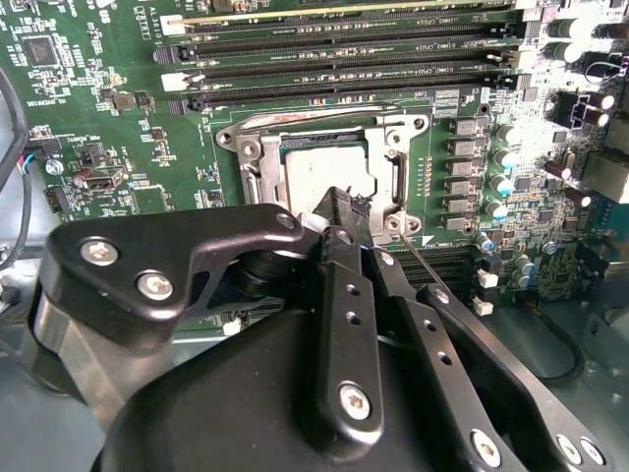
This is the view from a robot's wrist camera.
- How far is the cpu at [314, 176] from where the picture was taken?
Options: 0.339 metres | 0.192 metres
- 0.192 metres
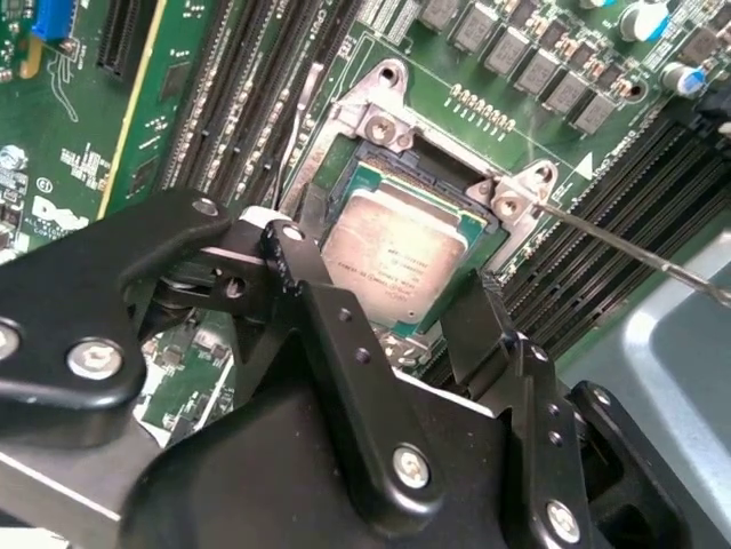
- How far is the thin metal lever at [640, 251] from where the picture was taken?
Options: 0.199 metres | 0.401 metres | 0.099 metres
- 0.099 metres
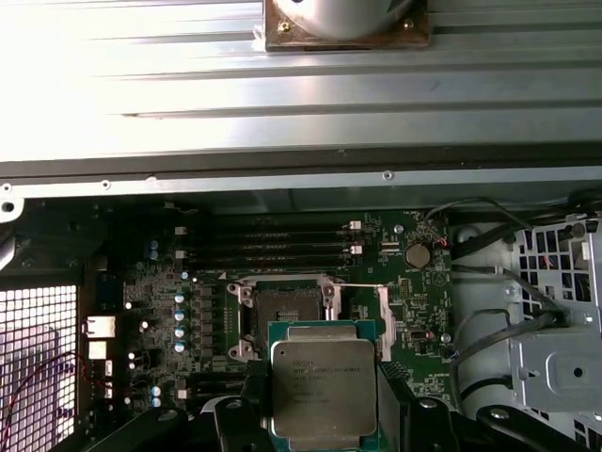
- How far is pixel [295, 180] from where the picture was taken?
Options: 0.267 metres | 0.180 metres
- 0.180 metres
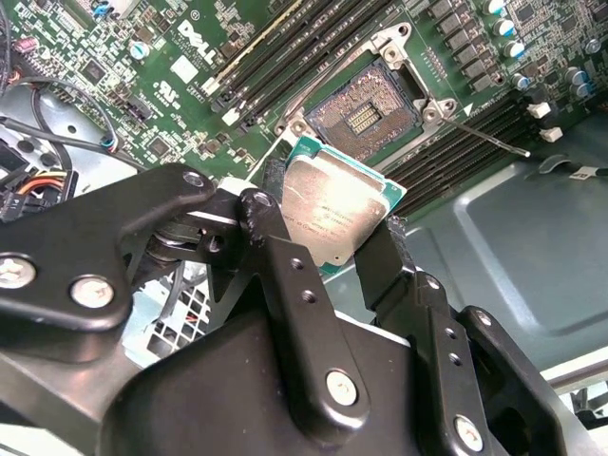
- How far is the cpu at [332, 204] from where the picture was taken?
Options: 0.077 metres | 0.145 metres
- 0.145 metres
